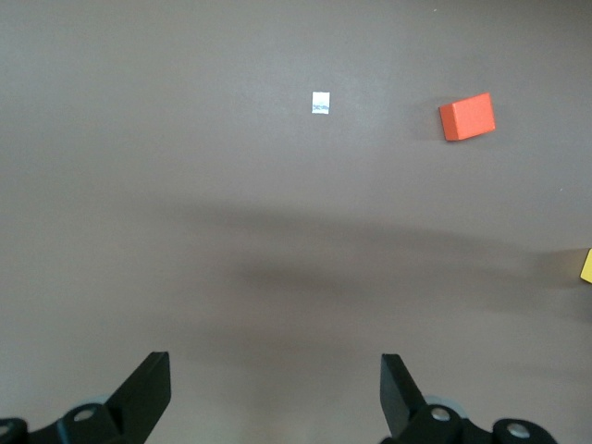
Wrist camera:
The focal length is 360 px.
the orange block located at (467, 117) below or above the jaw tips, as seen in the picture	Above.
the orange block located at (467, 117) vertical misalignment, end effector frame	Up 17.5 cm.
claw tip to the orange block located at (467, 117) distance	42.3 cm.
